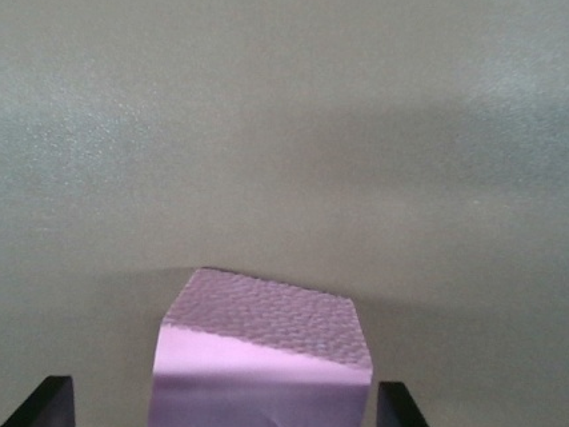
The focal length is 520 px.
By my estimate, the pebbled pink cube at (255, 422) is 14.3 cm from the camera.
The depth of point (471, 67) is 18.5 cm.
The straight-line distance between point (443, 311) and the pebbled pink cube at (255, 422) is 9.0 cm.
The distance between the camera and point (443, 311) comes out to 19.8 cm.
Point (436, 286) lies at roughly 19.7 cm from the camera.
The picture puts point (343, 251) at a depth of 19.6 cm.
